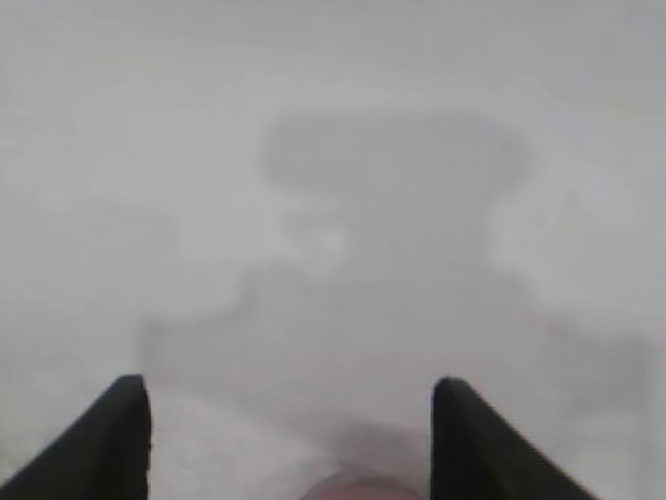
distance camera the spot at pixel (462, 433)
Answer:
~104 millimeters
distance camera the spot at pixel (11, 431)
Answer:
~301 millimeters
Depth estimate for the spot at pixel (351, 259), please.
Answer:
~288 millimeters
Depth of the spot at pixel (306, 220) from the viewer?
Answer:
~289 millimeters
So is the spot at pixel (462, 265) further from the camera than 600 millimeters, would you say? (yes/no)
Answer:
no
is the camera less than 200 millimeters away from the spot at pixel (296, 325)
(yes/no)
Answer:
no
